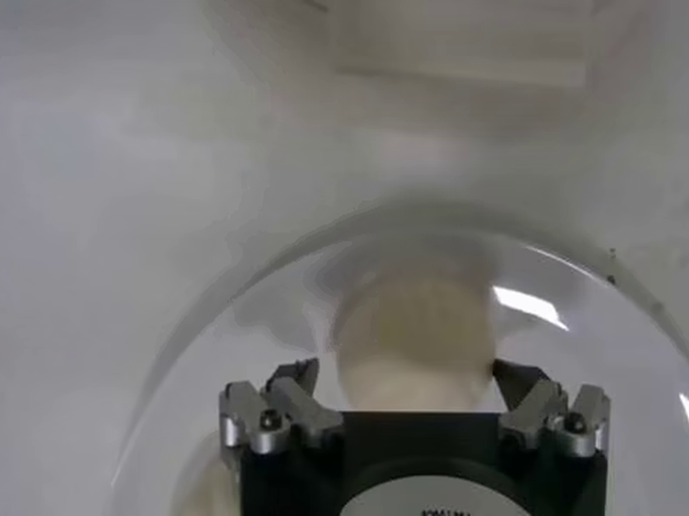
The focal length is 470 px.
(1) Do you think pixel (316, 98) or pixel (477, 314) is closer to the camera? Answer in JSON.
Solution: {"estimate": "pixel (477, 314)"}
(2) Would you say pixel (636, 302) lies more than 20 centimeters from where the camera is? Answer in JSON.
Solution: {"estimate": true}
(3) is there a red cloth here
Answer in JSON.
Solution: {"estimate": false}
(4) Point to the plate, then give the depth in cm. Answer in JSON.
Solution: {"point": [199, 337], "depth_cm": 23.4}
